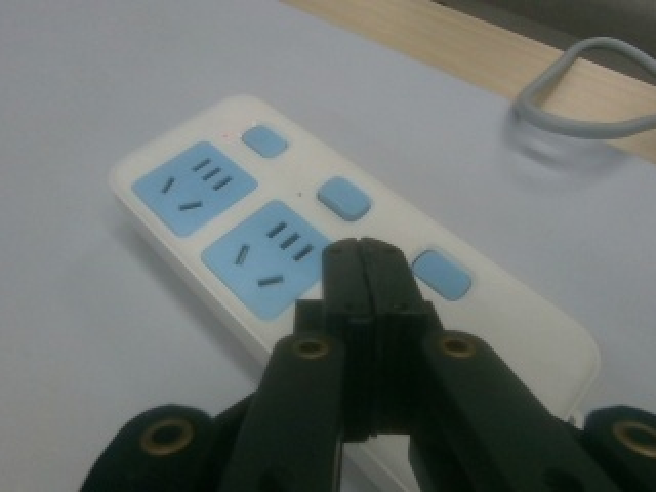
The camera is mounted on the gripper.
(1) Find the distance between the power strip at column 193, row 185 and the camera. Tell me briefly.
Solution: 0.158 meters or so.
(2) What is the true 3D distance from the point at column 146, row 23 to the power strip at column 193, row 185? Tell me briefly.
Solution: 0.170 meters
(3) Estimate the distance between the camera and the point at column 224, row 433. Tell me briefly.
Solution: It's roughly 0.061 meters from the lens.
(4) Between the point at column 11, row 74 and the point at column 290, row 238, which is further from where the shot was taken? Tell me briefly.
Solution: I'd go with the point at column 11, row 74.
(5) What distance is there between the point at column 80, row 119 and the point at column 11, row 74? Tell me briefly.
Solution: My estimate is 0.061 meters.
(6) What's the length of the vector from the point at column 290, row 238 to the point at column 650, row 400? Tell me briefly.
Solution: Around 0.132 meters.
